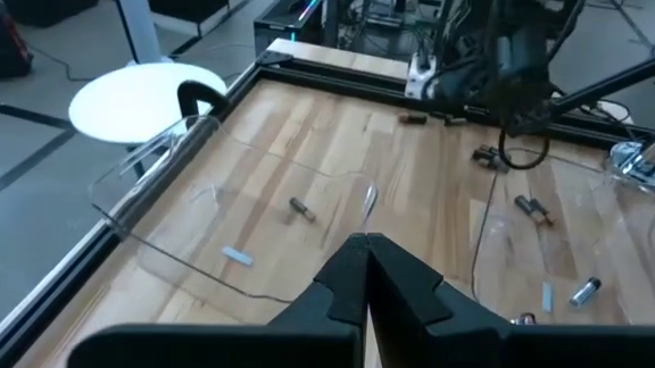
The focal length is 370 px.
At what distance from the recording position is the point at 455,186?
0.541 metres

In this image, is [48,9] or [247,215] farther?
[48,9]

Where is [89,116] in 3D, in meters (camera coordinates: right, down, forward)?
(-0.618, -0.176, 0.966)

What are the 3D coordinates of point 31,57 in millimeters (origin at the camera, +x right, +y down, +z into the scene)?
(-2050, -878, 2586)

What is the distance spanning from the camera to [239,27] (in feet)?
10.466

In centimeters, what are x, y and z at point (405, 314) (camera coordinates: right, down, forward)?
(1.5, 2.4, 6.8)

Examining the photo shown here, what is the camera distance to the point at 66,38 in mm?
2846

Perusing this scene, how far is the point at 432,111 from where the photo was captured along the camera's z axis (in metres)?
0.680

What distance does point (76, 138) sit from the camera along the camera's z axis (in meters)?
2.004

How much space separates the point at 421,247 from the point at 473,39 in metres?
0.316

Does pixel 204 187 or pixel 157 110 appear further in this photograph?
pixel 157 110

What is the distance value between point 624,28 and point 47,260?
16.105 feet

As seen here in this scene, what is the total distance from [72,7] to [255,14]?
1.531 meters

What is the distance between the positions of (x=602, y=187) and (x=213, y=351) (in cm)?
68.1

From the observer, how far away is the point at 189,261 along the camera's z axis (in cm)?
43.0

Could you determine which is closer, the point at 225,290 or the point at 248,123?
the point at 225,290

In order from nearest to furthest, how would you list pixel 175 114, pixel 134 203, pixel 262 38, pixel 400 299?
pixel 400 299 < pixel 134 203 < pixel 175 114 < pixel 262 38

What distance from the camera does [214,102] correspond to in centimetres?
62.1

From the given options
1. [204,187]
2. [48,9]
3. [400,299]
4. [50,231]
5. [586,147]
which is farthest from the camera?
[48,9]

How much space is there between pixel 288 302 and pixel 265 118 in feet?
1.146

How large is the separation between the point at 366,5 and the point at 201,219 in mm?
2225

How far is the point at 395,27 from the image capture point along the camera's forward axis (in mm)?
2419

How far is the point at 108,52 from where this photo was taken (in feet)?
8.873
